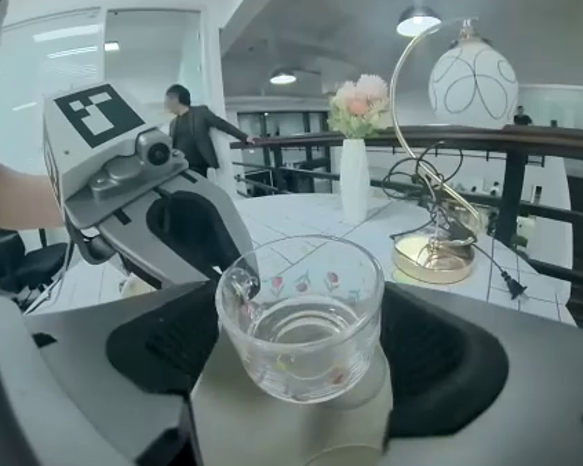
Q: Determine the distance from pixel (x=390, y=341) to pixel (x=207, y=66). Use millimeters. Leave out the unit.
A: 2186
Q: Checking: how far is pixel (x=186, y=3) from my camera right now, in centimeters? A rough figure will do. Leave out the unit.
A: 106
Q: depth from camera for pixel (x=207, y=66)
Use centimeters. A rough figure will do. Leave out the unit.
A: 143
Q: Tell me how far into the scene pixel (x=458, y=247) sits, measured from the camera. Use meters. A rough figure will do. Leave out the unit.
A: 0.31
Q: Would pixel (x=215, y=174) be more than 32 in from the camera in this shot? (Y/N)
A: Y
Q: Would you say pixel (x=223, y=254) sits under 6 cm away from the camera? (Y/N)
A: N
